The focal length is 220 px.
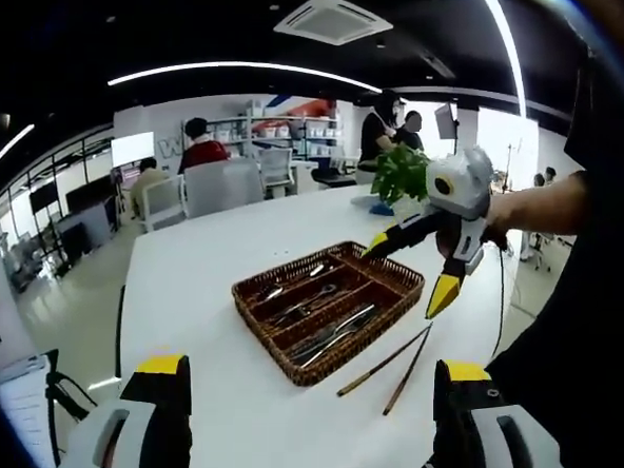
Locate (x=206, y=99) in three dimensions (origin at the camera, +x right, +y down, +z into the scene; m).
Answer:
(-2.218, -2.887, 3.669)

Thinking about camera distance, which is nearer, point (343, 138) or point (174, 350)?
point (174, 350)

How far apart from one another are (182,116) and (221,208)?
3.936 metres

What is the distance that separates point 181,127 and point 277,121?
210.4 centimetres

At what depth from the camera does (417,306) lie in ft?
1.407

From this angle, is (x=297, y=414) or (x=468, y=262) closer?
(x=468, y=262)

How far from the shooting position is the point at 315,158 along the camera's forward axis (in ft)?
17.149

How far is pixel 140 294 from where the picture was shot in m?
0.444

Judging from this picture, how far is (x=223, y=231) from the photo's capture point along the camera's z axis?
818 mm

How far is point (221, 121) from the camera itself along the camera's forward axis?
396.2 centimetres

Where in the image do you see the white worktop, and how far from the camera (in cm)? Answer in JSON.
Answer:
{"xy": [208, 286], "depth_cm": 50.0}

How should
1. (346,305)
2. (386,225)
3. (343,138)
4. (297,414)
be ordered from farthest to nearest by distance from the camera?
1. (343,138)
2. (386,225)
3. (346,305)
4. (297,414)

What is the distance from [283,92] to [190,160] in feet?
11.685

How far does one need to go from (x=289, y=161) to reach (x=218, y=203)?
1959 millimetres

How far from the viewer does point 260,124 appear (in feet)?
14.220

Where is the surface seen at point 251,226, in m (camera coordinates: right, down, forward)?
(-0.240, -0.033, 0.859)

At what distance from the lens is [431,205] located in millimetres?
258

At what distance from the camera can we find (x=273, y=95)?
170.18 inches

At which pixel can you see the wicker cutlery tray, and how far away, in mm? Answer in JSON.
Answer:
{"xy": [329, 307], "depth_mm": 385}
